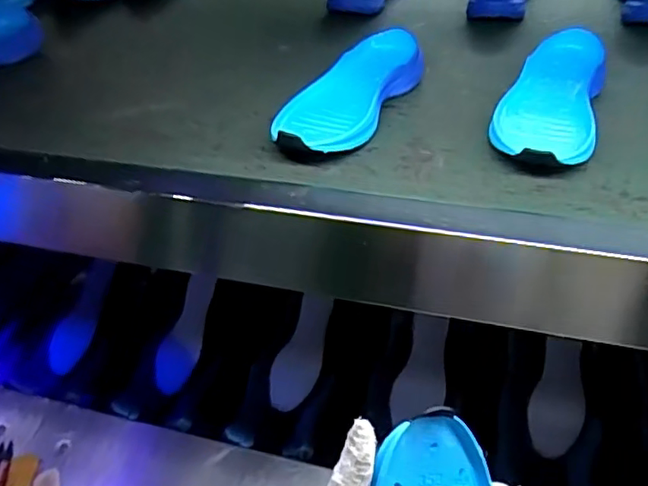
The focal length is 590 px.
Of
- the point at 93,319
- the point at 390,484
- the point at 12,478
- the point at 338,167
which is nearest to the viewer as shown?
the point at 390,484

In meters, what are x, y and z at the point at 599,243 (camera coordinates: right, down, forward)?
(0.211, 0.000, 0.444)

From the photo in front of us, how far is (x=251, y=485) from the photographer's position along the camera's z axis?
77.7 centimetres

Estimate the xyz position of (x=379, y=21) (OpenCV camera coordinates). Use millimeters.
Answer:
(81, -322, 855)

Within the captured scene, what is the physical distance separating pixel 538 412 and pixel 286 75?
0.58 m

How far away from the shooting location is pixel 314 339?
941mm

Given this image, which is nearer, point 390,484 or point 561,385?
point 390,484

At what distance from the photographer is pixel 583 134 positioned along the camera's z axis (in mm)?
529

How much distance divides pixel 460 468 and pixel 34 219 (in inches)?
40.21

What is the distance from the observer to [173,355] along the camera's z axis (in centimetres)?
97.7

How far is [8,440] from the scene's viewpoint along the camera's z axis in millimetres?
861

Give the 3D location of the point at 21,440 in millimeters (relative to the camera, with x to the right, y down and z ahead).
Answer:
(-431, 282, 861)

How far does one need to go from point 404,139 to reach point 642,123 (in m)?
0.24

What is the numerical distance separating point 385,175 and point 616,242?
0.20 metres

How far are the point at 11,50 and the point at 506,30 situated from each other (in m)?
0.68

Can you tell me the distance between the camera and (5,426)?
2.896 ft

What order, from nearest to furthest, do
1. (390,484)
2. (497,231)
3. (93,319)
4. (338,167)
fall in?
1. (390,484)
2. (497,231)
3. (338,167)
4. (93,319)

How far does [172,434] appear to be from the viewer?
847 mm

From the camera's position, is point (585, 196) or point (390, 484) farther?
point (585, 196)

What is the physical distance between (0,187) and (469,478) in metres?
1.07

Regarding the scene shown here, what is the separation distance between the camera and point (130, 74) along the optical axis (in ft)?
2.62

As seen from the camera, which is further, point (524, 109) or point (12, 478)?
point (12, 478)

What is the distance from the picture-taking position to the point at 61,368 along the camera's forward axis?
1.00 metres
